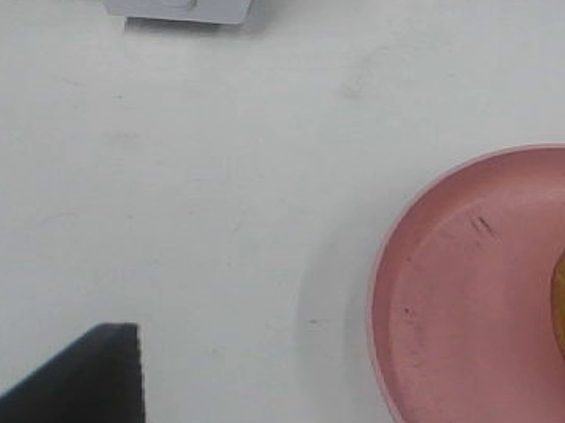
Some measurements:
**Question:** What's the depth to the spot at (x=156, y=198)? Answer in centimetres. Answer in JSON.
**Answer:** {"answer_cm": 46.4}

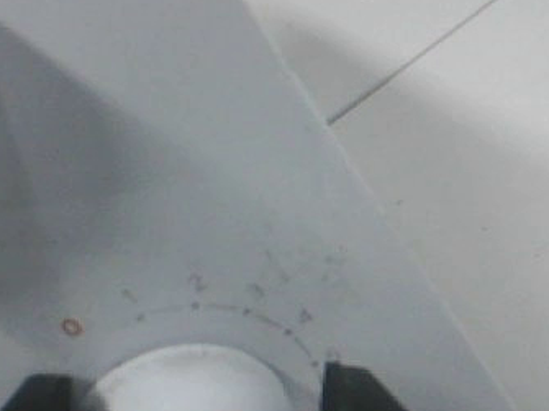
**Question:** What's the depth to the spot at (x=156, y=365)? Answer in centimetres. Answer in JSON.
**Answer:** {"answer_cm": 12.0}

